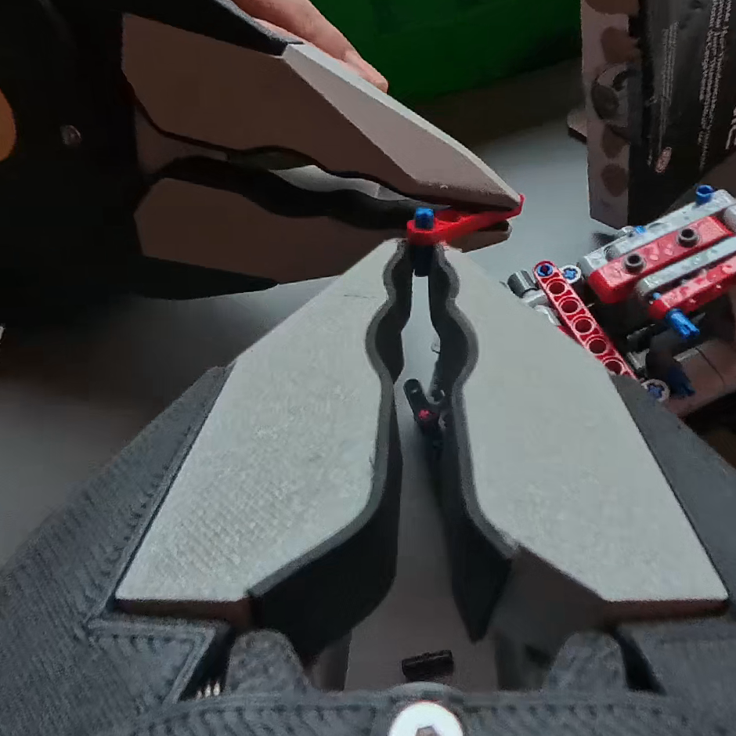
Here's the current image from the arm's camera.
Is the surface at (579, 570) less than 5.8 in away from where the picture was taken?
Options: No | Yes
Yes

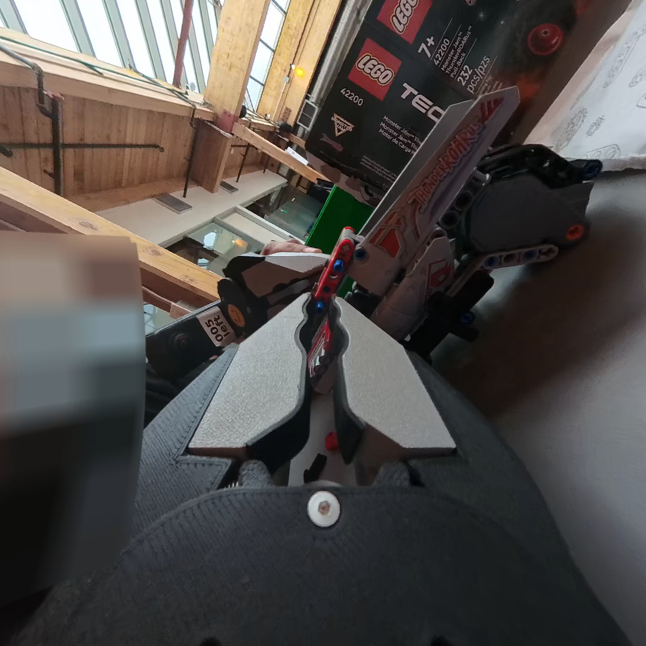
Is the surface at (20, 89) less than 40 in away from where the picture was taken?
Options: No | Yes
No

